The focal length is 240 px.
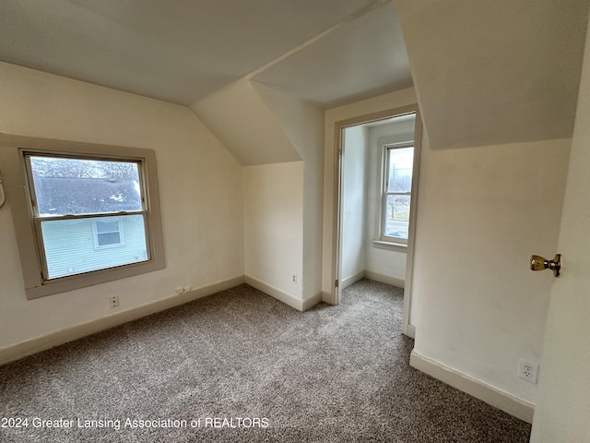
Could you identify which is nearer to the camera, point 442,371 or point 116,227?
point 442,371

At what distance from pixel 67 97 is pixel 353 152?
9.64 ft

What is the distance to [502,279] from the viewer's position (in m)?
1.38

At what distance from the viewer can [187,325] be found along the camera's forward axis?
2354 mm

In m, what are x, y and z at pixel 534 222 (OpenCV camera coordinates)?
(1.28, 0.01, 1.27)

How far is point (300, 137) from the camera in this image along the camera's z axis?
2.40m

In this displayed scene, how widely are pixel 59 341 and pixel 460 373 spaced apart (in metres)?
3.18

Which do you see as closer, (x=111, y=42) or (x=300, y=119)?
(x=111, y=42)

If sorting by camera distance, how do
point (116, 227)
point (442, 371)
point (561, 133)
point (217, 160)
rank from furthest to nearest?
point (217, 160) → point (116, 227) → point (442, 371) → point (561, 133)

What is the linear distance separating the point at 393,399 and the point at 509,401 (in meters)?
0.66

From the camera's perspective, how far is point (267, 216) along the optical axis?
2.97 meters

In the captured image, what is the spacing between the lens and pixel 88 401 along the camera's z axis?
1.50m

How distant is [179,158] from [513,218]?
9.58ft

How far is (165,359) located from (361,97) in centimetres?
285

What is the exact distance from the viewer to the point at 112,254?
2.32 metres

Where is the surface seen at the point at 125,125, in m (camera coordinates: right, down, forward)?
(-1.62, -0.92, 2.26)

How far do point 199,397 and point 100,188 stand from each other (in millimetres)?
2005

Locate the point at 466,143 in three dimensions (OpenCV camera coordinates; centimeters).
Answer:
(104, -47, 142)

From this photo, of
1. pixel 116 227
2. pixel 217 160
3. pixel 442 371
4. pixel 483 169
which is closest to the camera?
pixel 483 169

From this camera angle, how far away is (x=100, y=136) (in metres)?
2.13

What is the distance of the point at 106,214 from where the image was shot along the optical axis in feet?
7.36

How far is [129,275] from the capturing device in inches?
94.5

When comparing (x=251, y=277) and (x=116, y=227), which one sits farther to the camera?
(x=251, y=277)
